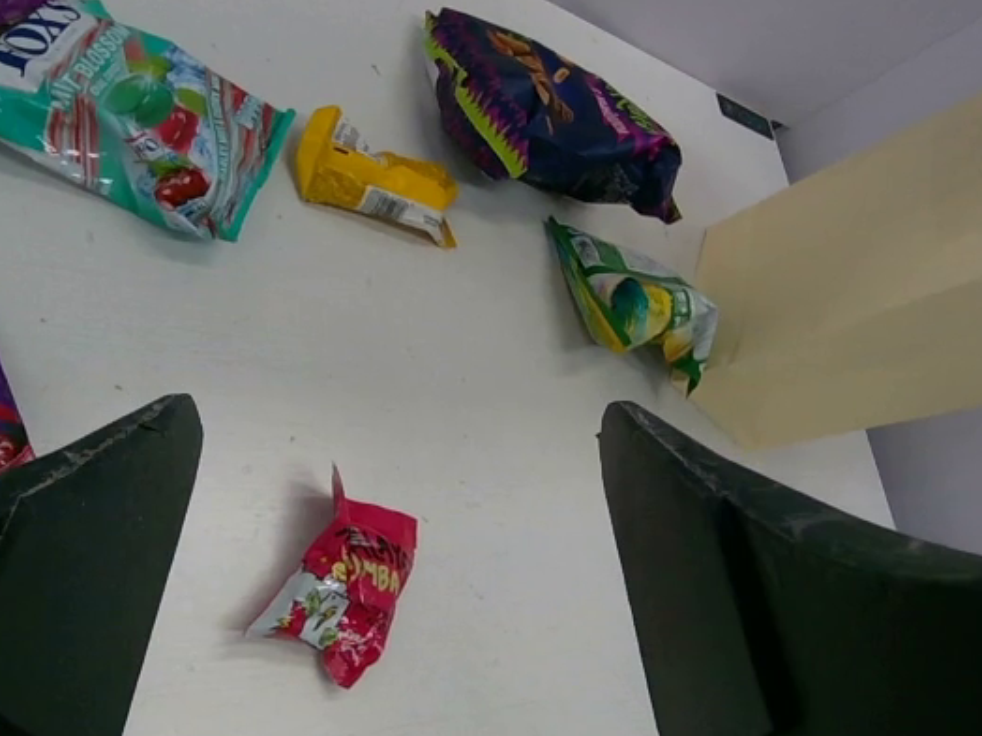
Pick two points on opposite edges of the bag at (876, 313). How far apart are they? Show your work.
Physical size ~ 20.9 cm
Edges: (847, 160), (897, 420)
Apparent size = sqrt((897 - 847)**2 + (420 - 160)**2) = 265 px
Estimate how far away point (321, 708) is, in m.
0.363
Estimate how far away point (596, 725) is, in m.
0.452
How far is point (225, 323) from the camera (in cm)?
40.6
